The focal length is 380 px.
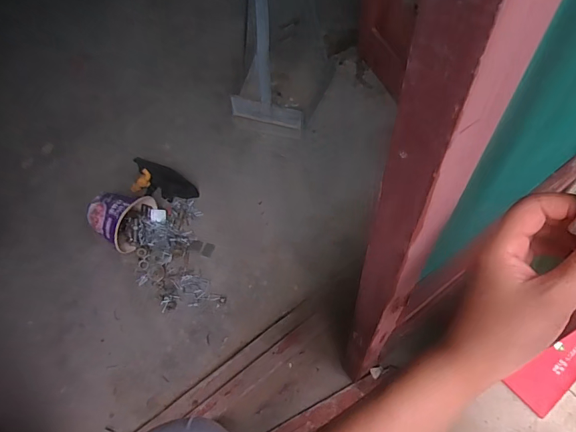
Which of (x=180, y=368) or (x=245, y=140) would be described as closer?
(x=180, y=368)

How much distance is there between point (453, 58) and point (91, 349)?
0.93 meters

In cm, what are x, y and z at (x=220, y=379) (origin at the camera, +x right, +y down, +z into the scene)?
(-14.0, 34.1, 75.8)

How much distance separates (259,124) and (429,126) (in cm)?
98.3

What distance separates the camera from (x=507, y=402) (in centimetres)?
71.9

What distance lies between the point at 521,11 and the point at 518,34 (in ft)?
0.04

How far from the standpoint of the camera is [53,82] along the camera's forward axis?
1.28m

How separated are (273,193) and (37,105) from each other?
782mm

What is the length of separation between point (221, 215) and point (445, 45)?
34.58 inches

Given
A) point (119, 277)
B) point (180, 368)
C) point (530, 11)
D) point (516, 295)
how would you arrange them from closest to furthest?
1. point (530, 11)
2. point (516, 295)
3. point (180, 368)
4. point (119, 277)

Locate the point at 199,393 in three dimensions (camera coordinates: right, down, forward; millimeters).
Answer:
(-183, 367, 749)

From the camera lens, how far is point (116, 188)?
1.13m

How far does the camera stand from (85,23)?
142.0 cm

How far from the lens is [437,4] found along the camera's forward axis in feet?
0.54

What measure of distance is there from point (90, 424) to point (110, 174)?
0.66m

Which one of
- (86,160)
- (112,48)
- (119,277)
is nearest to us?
(119,277)

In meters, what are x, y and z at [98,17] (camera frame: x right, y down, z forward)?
(-0.686, -0.712, 1.438)

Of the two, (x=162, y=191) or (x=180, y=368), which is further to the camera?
(x=162, y=191)

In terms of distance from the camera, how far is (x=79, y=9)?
1455 mm

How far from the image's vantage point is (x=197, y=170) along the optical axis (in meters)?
1.11

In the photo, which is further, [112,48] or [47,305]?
[112,48]

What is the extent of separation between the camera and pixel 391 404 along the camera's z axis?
0.24 m

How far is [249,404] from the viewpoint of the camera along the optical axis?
0.73 metres
